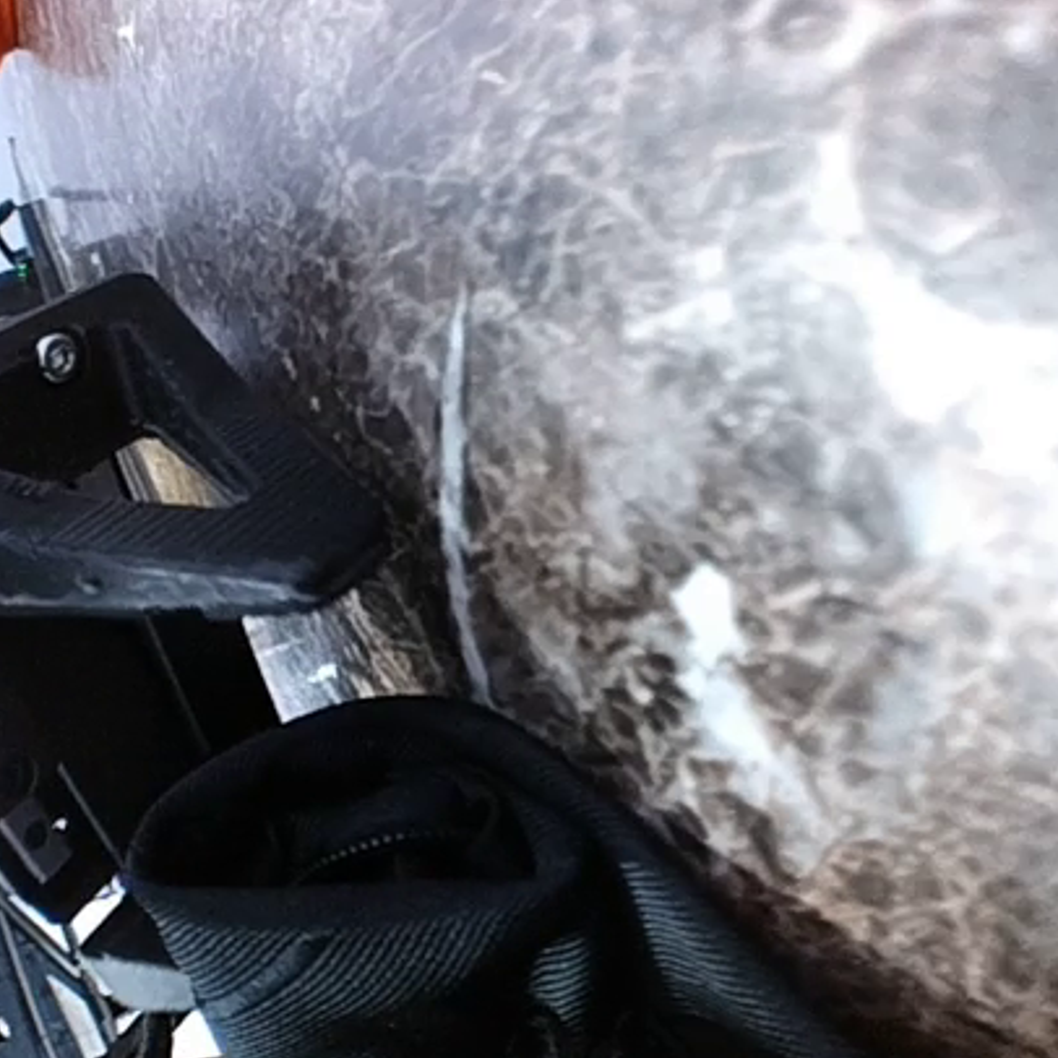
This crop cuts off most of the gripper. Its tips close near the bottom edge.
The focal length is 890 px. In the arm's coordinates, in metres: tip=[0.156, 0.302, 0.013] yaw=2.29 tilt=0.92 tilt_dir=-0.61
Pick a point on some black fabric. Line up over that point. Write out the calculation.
Black fabric: pixel (389, 887)
Spot straight below the gripper: (581, 1049)
Error right in the image ≈ -0.012 m
Error up in the image ≈ 0.032 m
Image right, in the arm's axes = (cos(yaw), sin(yaw)) = (cos(2.29), sin(2.29)) = (-0.659, 0.752)
Image up, in the arm's axes = (-sin(yaw), cos(yaw)) = (-0.752, -0.659)
Move = error right * image right + error up * image up = -0.012 * (-0.659, 0.752) + 0.032 * (-0.752, -0.659) = (-0.016, -0.030) m
New position = tip + move = (0.156, 0.302) + (-0.016, -0.030) = (0.140, 0.272) m
Length of the move = sqrt((-0.016)^2 + (-0.030)^2) = 0.034 m
Lined up already (within 0.02 m)? 0.034 >= 0.02, so no
